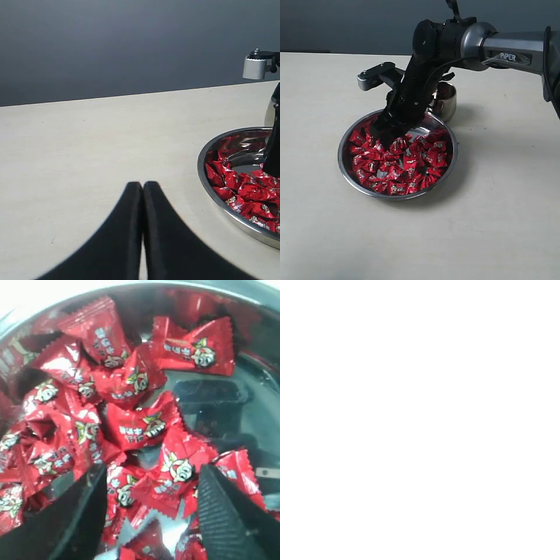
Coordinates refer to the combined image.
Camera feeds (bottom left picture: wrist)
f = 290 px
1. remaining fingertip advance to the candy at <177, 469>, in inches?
Approx. 0.7in.
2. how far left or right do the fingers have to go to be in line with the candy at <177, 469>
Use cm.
Right by 1.1cm.
